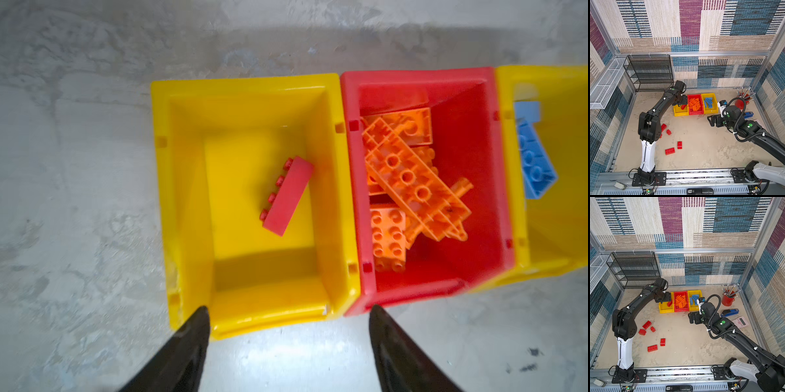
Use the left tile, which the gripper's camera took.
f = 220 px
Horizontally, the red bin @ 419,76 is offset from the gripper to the right.
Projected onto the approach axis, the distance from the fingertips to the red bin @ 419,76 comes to 4.2in.
